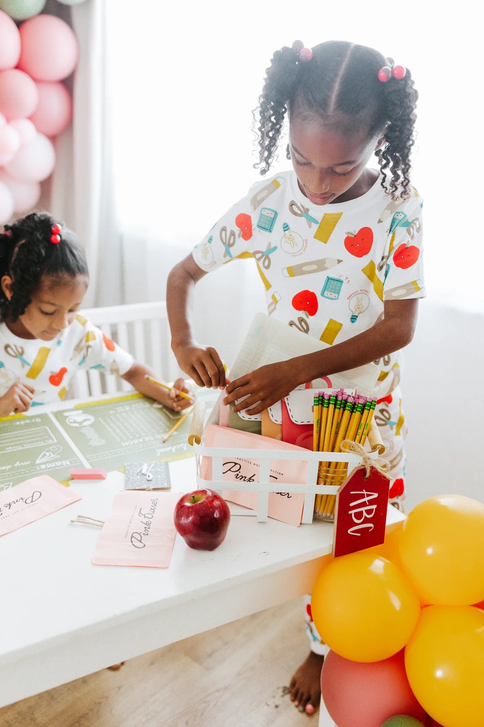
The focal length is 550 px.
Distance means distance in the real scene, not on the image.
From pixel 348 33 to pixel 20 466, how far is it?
1.37 m

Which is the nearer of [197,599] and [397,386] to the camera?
[197,599]

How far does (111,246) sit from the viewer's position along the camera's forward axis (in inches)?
98.5

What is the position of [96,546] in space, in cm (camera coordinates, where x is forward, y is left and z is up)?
(80, 21, -27)

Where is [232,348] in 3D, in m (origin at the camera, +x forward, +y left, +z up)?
(2.13, 0.03, 0.06)

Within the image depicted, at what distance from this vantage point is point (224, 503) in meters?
0.80

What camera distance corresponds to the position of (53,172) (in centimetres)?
252

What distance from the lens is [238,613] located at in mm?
821

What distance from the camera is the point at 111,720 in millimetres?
1312

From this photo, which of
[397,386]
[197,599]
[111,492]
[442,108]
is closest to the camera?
[197,599]

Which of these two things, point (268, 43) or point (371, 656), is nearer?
point (371, 656)

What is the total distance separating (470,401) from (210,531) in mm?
1032

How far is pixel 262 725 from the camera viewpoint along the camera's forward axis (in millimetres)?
1311

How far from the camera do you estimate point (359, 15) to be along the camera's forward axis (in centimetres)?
148

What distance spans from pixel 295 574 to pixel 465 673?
0.26 metres

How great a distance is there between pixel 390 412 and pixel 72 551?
2.12ft

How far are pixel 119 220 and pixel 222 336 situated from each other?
0.80 meters

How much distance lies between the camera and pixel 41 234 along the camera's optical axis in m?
1.42

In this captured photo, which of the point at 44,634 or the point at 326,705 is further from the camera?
the point at 326,705

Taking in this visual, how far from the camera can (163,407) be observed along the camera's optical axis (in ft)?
4.37

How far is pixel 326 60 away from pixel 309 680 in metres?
1.35

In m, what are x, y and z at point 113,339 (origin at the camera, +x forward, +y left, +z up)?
(2.62, 0.61, 0.12)

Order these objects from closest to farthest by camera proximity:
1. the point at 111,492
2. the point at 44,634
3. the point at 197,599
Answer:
the point at 44,634 → the point at 197,599 → the point at 111,492
